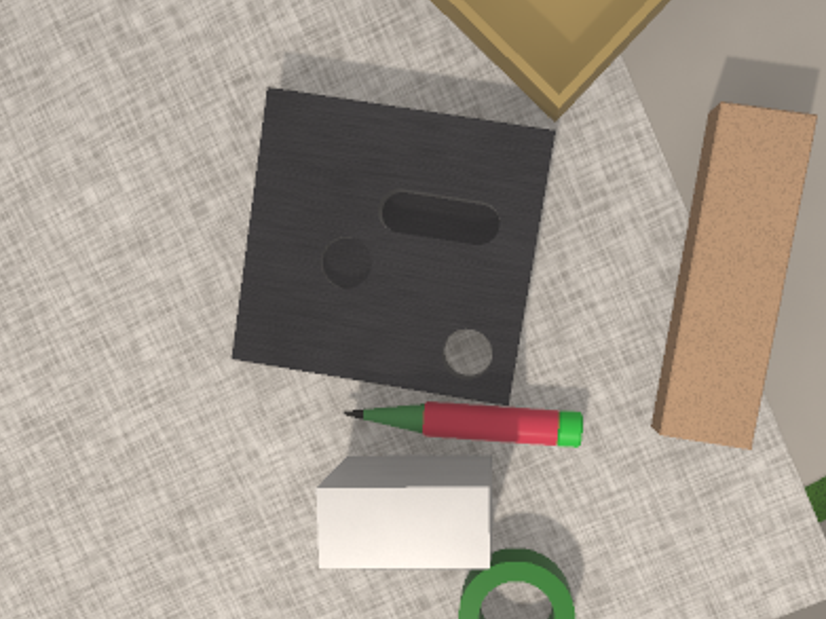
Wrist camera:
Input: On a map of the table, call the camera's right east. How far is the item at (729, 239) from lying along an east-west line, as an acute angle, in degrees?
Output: about 81 degrees
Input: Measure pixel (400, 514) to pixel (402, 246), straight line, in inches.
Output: about 4.3 inches
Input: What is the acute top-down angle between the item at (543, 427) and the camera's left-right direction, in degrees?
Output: about 3 degrees
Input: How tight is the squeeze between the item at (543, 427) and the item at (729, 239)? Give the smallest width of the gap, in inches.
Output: about 1.2 inches
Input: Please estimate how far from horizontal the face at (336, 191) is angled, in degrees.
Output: about 0 degrees
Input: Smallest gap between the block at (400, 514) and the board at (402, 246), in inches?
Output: about 1.0 inches
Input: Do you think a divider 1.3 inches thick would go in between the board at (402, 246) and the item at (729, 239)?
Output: yep
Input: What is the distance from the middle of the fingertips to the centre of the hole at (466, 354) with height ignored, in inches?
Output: about 2.2 inches
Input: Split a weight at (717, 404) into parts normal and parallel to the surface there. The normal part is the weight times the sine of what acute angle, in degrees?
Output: about 90 degrees
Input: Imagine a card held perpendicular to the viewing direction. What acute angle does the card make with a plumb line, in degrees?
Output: about 83 degrees
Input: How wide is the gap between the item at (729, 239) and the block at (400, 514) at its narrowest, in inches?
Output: about 2.7 inches
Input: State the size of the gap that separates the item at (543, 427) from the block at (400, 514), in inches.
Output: about 0.3 inches
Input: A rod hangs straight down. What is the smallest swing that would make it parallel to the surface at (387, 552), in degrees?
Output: about 90 degrees
